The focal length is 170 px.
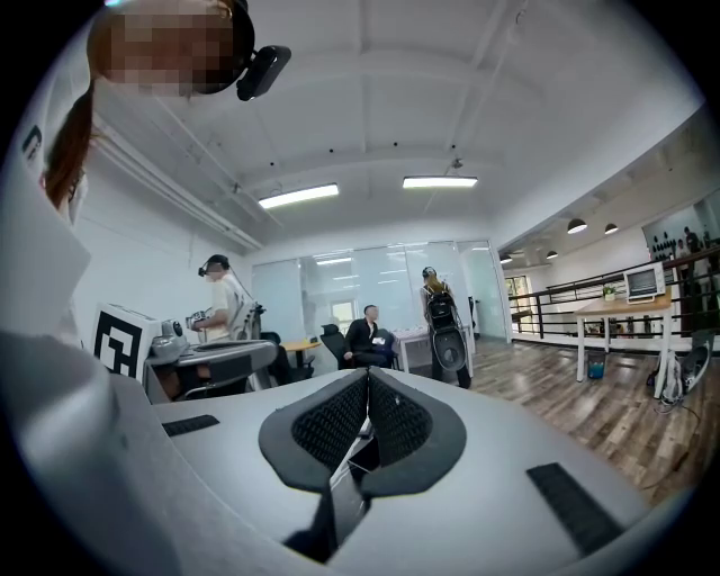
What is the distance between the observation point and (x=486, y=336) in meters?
3.54

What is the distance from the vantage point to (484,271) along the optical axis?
3362 millimetres

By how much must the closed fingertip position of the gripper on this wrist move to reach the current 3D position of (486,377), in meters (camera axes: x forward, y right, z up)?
(1.767, 1.594, -1.154)

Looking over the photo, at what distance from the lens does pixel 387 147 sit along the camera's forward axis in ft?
7.85

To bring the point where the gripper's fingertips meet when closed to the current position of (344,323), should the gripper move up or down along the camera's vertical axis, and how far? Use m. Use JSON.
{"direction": "down", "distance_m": 0.620}

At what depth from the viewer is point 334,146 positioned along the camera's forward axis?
2274 mm

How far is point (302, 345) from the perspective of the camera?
7.648 ft

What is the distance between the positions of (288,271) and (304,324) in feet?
3.70

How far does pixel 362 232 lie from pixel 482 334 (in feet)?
12.20

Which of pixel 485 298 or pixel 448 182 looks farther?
pixel 485 298

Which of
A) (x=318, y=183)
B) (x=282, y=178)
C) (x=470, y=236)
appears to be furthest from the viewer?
(x=470, y=236)

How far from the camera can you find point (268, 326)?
123.03 inches

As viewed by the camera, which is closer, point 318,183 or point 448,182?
point 448,182

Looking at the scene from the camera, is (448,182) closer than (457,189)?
Yes

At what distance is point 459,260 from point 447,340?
6.987 feet

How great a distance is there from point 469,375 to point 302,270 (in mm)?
3355

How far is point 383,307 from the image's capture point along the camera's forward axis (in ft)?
10.42

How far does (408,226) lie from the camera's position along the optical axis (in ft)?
11.05

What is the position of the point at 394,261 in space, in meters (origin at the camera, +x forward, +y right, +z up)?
(3.291, 0.503, 0.518)

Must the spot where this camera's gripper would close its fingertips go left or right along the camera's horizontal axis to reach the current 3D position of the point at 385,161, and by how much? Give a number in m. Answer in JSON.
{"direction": "right", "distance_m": 0.279}

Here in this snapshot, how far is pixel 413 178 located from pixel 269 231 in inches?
123.62

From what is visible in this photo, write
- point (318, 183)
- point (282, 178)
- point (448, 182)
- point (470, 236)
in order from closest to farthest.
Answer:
point (448, 182) < point (282, 178) < point (318, 183) < point (470, 236)

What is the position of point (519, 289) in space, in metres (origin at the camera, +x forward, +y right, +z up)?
(4.414, 4.811, -0.054)

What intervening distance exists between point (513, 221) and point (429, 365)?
3.25 meters

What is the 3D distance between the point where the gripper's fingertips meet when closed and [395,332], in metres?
2.73

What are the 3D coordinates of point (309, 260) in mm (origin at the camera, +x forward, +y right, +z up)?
(3339, -1194, 561)

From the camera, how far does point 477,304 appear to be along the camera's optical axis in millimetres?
3751
